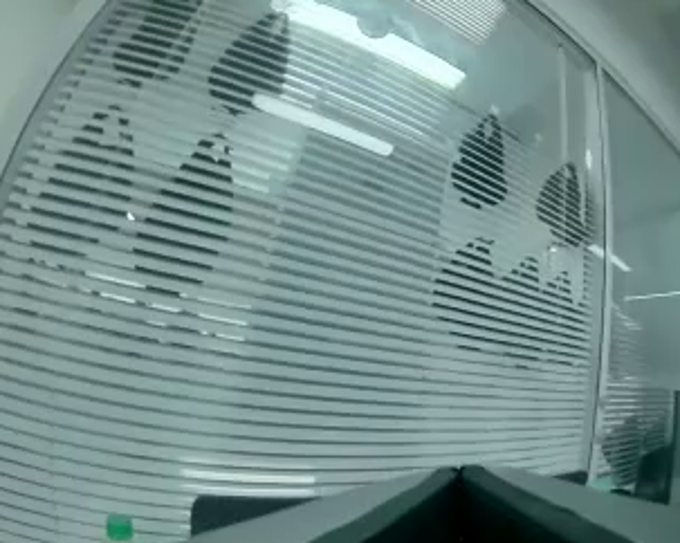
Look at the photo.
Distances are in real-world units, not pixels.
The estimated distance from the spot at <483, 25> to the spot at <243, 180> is 77 cm.
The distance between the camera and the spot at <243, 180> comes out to 57 cm.
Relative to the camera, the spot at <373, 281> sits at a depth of 60 cm.
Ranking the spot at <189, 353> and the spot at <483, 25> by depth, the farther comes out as the spot at <483, 25>.
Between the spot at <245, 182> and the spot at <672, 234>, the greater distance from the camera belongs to the spot at <672, 234>.
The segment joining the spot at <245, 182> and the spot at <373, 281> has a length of 27 cm.
